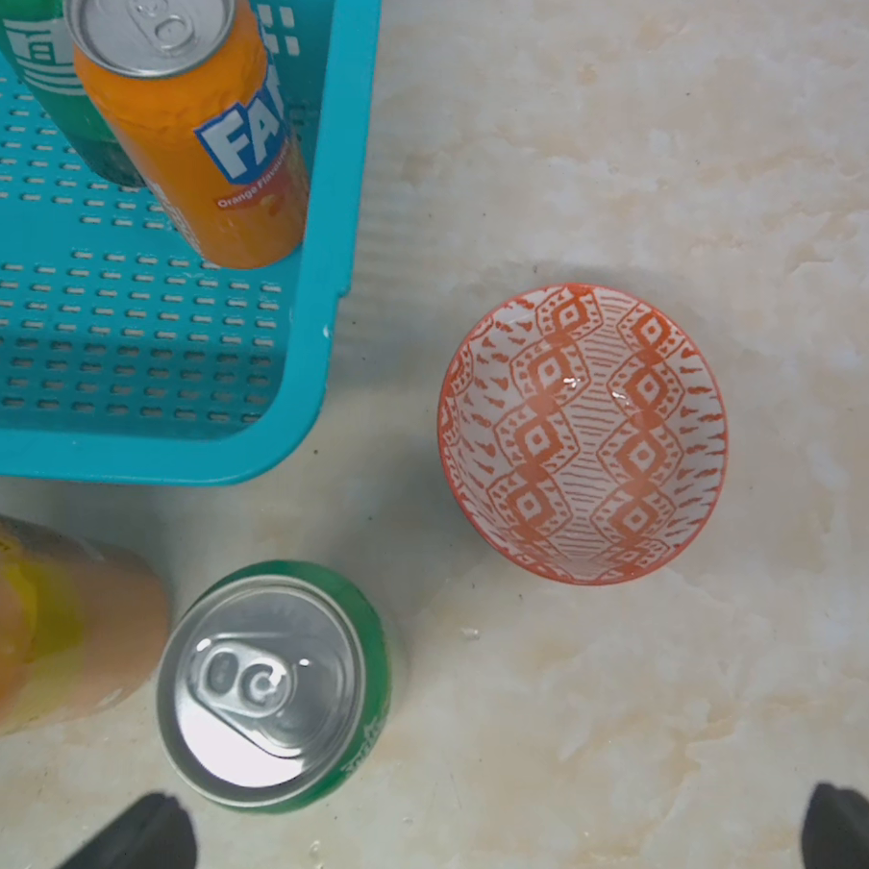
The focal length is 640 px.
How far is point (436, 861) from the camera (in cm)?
26.2
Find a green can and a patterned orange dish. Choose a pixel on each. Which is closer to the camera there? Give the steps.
Green can: pixel (274, 680), depth: about 17.2 cm
Patterned orange dish: pixel (582, 411), depth: about 30.0 cm
Comparison: 17.2 < 30.0
Answer: green can
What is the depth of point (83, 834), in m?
0.26
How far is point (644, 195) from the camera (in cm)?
34.5
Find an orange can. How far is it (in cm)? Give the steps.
Position in the image: (171, 59)
Opposite edges: (123, 147), (268, 51)
Apparent size = sqrt((268 - 123)^2 + (147 - 51)^2) = 174 px
Real size: about 6.0 cm
Distance from the camera = focal length * real size / apparent size = 640 * 6.0 / 174 = 22.1 cm
